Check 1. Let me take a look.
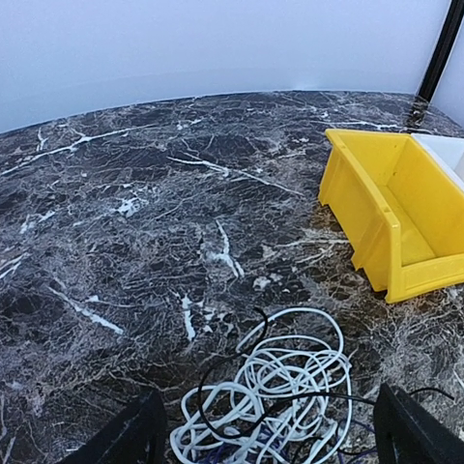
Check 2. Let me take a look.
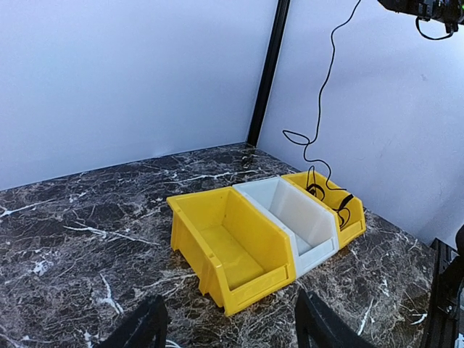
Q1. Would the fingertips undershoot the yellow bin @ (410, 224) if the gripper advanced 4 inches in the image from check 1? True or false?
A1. True

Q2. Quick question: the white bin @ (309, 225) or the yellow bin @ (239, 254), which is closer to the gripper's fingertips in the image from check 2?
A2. The yellow bin

